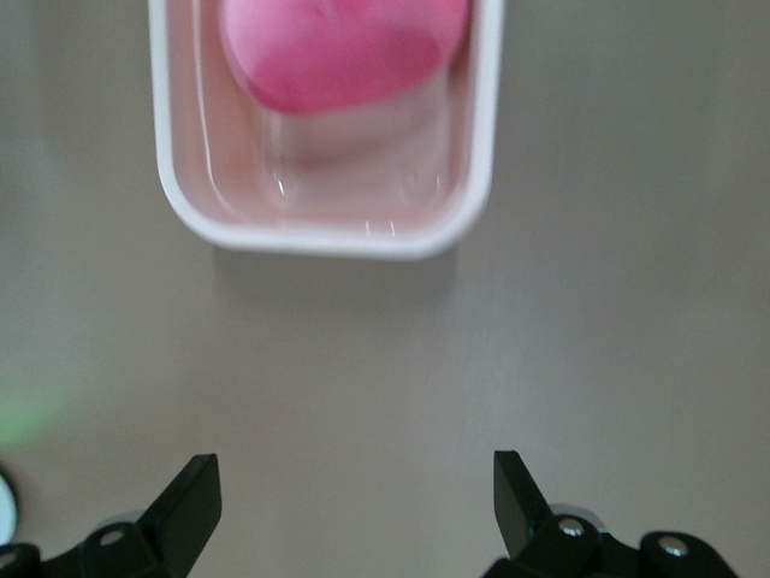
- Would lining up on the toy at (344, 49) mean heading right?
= No
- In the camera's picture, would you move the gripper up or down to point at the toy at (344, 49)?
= up
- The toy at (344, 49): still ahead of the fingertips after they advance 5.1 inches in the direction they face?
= Yes
